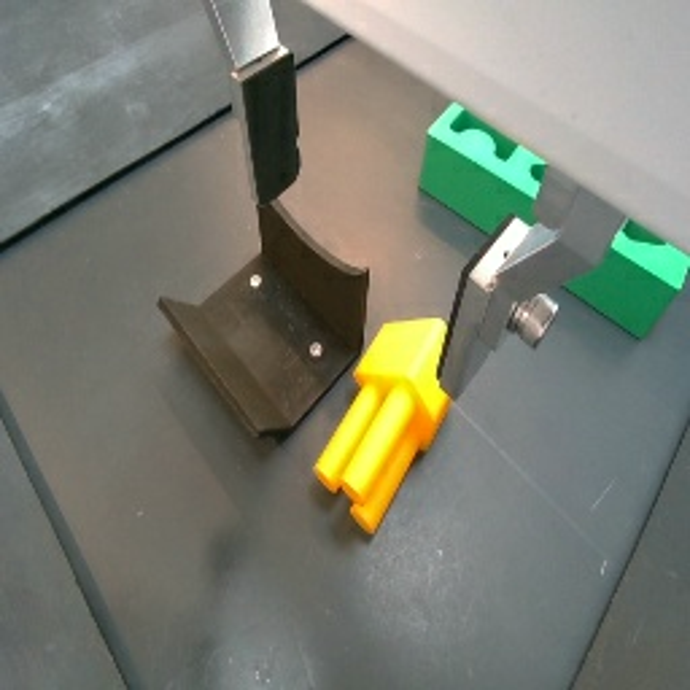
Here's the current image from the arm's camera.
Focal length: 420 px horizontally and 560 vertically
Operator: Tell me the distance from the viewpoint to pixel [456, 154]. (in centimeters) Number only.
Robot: 39
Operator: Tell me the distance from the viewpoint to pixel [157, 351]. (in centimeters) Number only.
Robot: 34
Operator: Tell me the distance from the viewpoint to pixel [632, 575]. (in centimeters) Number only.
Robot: 26
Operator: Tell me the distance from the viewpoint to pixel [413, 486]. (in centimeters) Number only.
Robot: 29
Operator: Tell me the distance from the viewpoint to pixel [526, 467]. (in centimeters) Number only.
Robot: 30
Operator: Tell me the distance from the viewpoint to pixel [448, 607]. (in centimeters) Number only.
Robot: 26
